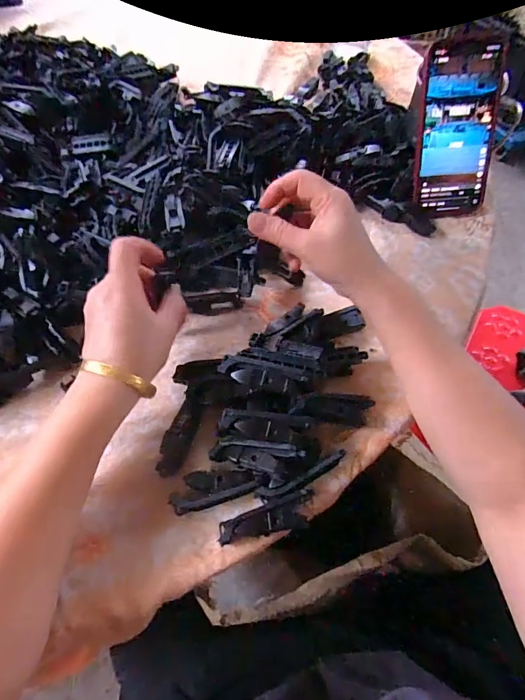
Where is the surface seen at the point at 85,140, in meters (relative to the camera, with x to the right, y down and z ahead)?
(-0.213, -0.253, 0.472)

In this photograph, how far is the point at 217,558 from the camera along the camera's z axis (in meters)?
0.284

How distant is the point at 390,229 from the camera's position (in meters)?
0.427

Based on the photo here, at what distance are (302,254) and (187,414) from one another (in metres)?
0.161

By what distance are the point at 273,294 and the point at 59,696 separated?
0.975 meters

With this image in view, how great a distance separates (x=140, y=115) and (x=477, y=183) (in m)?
0.396

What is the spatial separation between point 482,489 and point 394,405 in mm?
89

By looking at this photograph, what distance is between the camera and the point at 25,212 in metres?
0.393

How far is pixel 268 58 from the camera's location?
590mm

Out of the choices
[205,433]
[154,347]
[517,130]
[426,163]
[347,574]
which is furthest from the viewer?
[517,130]

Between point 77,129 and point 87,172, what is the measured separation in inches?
2.83

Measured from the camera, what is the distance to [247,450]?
29.9cm

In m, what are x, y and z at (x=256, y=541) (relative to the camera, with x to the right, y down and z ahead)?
(-0.004, 0.140, 0.287)

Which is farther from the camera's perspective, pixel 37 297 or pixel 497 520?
pixel 37 297

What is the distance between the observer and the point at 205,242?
1.269 ft

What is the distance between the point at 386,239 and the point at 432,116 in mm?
125

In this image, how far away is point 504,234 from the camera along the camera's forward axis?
1.139 meters

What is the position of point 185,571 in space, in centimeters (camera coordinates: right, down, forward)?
(-5.5, 15.8, 27.8)

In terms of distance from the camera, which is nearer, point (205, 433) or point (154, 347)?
point (154, 347)

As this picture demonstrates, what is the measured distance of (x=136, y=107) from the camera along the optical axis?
0.478m

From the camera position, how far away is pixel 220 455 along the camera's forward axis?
1.010ft

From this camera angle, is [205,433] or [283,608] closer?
[205,433]

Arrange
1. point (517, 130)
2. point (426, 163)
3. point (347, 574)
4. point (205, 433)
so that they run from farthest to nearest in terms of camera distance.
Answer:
1. point (517, 130)
2. point (347, 574)
3. point (426, 163)
4. point (205, 433)
